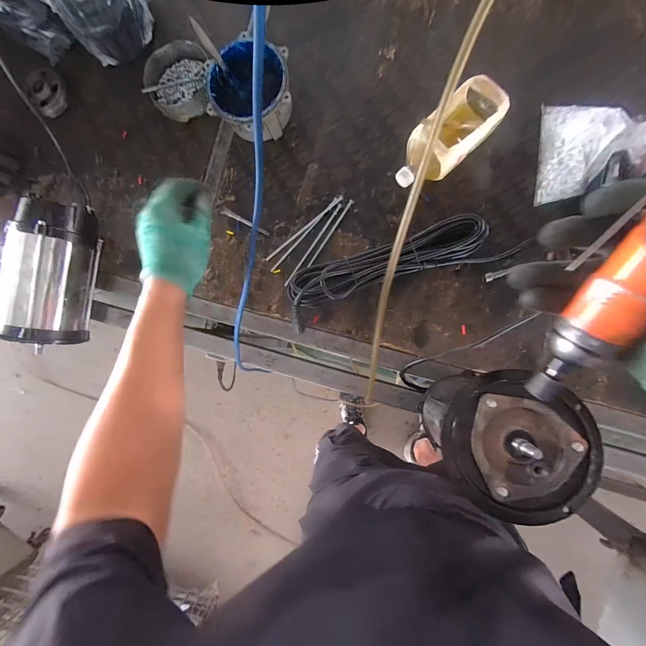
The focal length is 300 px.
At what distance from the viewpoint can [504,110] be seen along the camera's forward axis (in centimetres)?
50.9

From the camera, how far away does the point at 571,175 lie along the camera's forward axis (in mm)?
526

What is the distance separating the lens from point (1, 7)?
0.581 meters

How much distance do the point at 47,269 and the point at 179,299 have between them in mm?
386

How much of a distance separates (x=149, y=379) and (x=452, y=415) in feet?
1.053

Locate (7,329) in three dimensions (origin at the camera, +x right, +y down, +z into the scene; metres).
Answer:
(-0.545, 0.011, 0.521)

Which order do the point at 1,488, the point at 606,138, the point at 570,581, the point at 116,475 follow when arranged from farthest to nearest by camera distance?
the point at 1,488, the point at 606,138, the point at 570,581, the point at 116,475

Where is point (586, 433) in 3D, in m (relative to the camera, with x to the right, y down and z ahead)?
(0.251, 0.105, 0.288)

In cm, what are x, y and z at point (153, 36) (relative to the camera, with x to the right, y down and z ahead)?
(-37.2, -62.9, 66.5)

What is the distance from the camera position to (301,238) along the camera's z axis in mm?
600

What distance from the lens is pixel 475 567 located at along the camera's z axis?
0.955 ft

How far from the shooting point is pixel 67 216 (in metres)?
0.556

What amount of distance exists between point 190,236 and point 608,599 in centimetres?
115.3

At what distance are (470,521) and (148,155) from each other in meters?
0.860

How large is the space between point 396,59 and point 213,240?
52.1cm

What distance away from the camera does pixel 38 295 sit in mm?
535

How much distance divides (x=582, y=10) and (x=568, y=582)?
982 mm

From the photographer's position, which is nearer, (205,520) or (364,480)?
(364,480)

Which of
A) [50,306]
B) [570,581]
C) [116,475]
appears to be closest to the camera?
[116,475]

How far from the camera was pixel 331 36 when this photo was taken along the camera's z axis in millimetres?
637

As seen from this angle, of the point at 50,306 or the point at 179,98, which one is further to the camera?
the point at 179,98

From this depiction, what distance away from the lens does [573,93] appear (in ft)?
1.868

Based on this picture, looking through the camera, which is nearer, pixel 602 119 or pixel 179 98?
pixel 602 119
